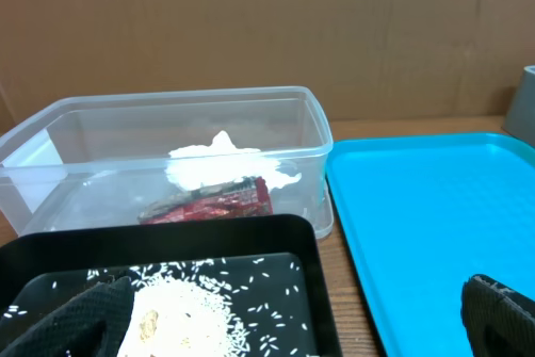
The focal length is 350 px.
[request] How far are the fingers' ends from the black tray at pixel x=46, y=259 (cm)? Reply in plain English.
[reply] From the end effector fingertips to the black tray at pixel x=46, y=259 it is 31.8 cm.
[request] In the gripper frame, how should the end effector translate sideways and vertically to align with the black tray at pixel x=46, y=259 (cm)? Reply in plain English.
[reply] The in-plane displacement from the gripper axis to the black tray at pixel x=46, y=259 amounts to 22.9 cm left and 14.0 cm down.
